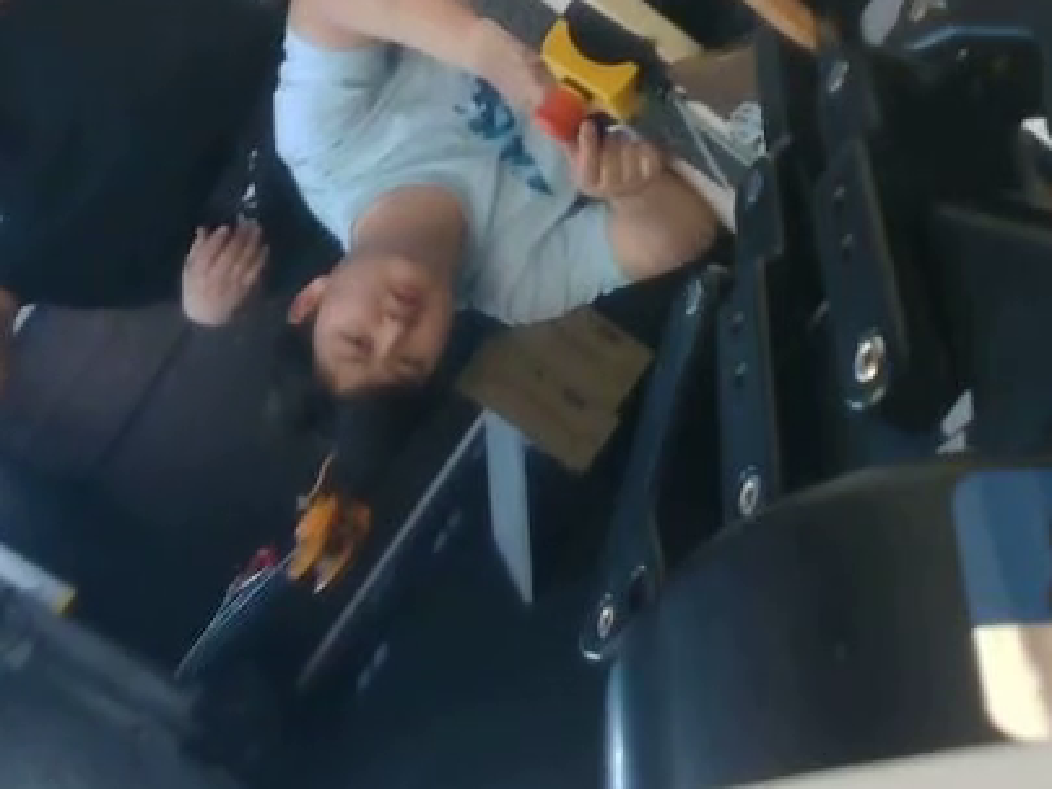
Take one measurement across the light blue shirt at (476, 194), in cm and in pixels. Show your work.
True size ≈ 43.9 cm
Edge pixels: (276, 98), (616, 261)
Apparent size = √((616 - 276)² + (261 - 98)²) = 377 px
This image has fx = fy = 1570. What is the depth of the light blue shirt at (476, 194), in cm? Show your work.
Distance from the camera = focal length × true size / apparent size = 1570 × 43.9 / 377 = 182.8 cm
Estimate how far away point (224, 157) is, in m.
2.014
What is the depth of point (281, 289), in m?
2.092
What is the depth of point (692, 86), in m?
1.201
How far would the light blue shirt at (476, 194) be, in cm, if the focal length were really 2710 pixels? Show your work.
Distance from the camera = focal length × true size / apparent size = 2710 × 43.9 / 377 = 315.6 cm
